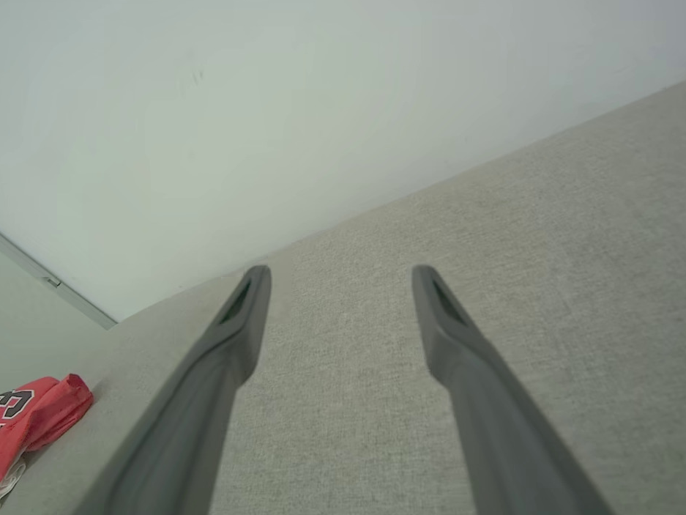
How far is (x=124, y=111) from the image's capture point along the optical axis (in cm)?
58.3

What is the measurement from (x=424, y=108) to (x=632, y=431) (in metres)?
0.470

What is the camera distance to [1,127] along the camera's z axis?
62.8cm

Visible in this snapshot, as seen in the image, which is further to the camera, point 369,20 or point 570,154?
point 369,20

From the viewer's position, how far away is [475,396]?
0.225ft

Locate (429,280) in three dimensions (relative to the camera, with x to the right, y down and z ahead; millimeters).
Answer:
(23, 6, 97)

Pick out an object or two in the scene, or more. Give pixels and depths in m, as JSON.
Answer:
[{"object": "jersey", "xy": [16, 427], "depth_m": 0.406}]

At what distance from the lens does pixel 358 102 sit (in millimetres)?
528

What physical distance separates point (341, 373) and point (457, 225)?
16.6cm

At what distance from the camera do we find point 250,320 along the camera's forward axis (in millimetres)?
87

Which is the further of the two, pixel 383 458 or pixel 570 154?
pixel 570 154

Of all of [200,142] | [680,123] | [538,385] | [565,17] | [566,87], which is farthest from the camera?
[200,142]

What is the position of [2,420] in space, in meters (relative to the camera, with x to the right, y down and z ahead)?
(-0.449, 0.216, 0.444)

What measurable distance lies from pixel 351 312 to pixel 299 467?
0.406 ft

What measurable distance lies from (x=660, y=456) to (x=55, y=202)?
95.4cm

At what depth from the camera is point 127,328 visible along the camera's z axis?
0.596 m

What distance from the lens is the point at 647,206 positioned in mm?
237

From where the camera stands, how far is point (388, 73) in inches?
19.70
